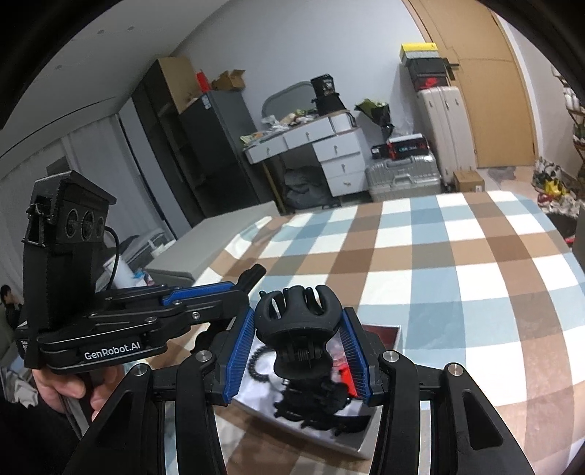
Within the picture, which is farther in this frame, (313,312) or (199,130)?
(199,130)

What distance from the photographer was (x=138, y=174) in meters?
2.472

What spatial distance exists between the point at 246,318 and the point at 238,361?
1.02 inches

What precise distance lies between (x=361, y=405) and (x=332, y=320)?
11.7 centimetres

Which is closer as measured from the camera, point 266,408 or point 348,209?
point 266,408

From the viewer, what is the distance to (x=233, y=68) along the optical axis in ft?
5.562

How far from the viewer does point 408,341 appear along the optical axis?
196 mm

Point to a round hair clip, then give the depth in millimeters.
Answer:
[298,322], 105 millimeters

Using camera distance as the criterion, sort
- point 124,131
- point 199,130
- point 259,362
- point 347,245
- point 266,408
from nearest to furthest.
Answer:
point 266,408
point 259,362
point 347,245
point 199,130
point 124,131

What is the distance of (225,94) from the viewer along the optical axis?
65.72 inches

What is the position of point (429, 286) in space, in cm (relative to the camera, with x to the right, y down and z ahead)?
(16.1, 4.0, 24.2)

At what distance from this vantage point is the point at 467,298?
199 millimetres

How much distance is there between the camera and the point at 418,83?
1.049 meters

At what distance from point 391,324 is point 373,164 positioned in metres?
1.278

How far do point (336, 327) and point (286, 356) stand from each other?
0.099 feet

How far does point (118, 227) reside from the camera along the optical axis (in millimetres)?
2494

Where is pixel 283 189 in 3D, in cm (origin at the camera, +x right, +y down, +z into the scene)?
(-14.4, -61.7, 209.1)

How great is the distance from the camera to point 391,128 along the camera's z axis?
4.837ft
